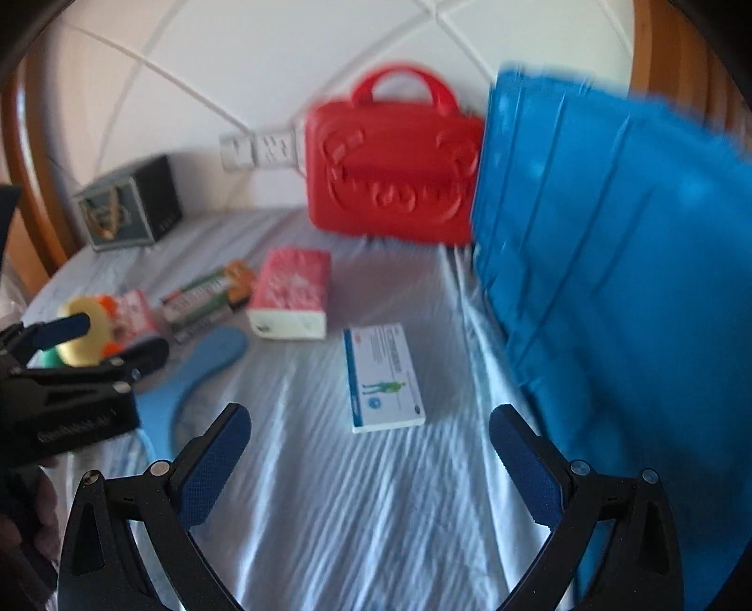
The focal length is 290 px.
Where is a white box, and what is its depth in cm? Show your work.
Location: (383, 376)
Opposite edges: (348, 381), (415, 374)
Span in pixels = sqrt((415 - 348)^2 + (381 - 374)^2) = 67 px
Physical span: about 6.7 cm
Depth = focal length * physical span / span in pixels = 290 * 6.7 / 67 = 29.0 cm
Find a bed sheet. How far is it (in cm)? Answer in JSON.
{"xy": [329, 470], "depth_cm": 23.0}
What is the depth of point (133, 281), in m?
0.401
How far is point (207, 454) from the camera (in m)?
0.072
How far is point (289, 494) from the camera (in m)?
0.213
